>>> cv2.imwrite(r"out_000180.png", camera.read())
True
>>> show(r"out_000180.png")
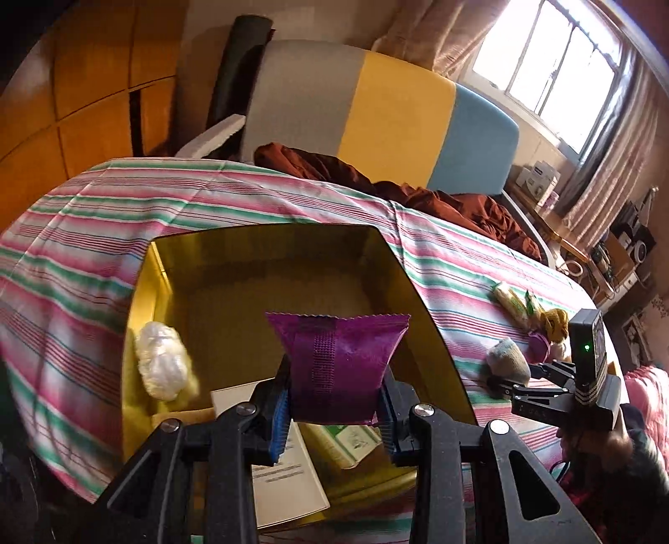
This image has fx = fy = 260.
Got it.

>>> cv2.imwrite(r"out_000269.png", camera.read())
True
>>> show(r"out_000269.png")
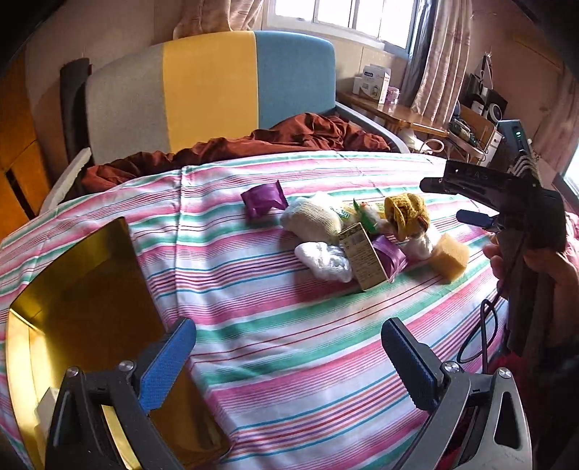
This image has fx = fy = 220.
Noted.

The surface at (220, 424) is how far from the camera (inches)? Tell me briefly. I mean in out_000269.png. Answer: Depth: 5.7 inches.
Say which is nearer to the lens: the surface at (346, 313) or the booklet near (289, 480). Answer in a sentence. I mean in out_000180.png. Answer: That's the booklet near (289, 480).
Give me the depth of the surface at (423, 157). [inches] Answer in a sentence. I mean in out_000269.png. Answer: The camera is 22.2 inches from the surface at (423, 157).
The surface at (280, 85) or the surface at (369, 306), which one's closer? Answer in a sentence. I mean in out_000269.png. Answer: The surface at (369, 306) is closer to the camera.
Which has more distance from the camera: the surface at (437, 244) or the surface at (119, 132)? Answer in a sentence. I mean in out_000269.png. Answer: The surface at (119, 132) is more distant.
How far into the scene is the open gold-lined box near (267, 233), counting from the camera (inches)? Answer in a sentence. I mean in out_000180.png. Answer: It's about 11.2 inches away.
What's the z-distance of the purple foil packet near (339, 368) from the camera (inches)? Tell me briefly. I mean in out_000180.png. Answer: Approximately 3.4 inches.
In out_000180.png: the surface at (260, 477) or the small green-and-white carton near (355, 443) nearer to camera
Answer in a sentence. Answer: The surface at (260, 477) is closer to the camera.
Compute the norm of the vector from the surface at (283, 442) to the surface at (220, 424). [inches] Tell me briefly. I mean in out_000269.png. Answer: Estimated: 2.3 inches.
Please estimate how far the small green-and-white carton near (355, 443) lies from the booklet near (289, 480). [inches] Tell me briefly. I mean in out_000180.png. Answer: Close to 2.4 inches.
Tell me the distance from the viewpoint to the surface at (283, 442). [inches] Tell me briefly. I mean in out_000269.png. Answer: Somewhere near 5.5 inches.
